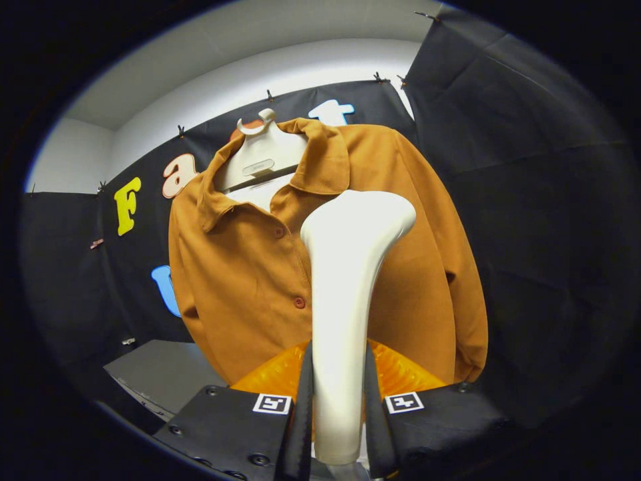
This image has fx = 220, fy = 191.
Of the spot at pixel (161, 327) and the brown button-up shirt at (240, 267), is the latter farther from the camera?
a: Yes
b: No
b

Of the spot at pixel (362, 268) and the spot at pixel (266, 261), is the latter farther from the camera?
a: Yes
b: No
a

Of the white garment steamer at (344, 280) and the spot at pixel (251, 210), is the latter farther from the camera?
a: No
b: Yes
b

